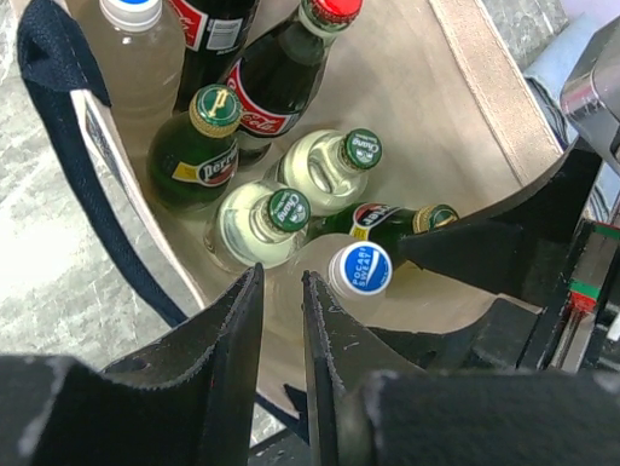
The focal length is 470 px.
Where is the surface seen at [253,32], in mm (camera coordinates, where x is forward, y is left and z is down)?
(341, 42, -147)

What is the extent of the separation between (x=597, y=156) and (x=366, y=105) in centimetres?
22.0

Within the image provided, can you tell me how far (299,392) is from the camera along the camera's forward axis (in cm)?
20.9

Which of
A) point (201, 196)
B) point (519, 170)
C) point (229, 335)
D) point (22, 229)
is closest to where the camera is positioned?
point (229, 335)

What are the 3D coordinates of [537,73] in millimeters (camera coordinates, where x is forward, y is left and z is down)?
(528, -255, -179)

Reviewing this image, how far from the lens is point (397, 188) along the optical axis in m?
0.393

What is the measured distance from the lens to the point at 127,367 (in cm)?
7.3

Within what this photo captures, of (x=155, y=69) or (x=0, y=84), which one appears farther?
(x=0, y=84)

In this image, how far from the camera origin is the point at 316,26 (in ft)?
0.778

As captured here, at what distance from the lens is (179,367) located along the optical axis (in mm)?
74

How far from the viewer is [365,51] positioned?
12.91 inches

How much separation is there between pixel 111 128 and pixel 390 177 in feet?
0.813

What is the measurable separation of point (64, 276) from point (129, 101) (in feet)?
0.572

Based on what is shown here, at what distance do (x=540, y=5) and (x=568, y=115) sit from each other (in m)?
0.628

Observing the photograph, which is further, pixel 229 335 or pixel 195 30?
pixel 195 30

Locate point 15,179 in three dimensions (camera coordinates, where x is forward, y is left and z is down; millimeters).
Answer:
(383, 244, -44)

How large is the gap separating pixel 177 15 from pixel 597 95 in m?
0.249

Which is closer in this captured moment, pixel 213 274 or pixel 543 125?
pixel 543 125

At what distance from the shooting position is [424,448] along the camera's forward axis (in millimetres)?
31

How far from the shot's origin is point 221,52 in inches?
12.75

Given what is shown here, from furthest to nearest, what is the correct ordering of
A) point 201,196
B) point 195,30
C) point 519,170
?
point 201,196 → point 195,30 → point 519,170

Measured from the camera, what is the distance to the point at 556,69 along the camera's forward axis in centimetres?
55.0

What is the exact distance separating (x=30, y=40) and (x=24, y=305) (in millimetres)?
275
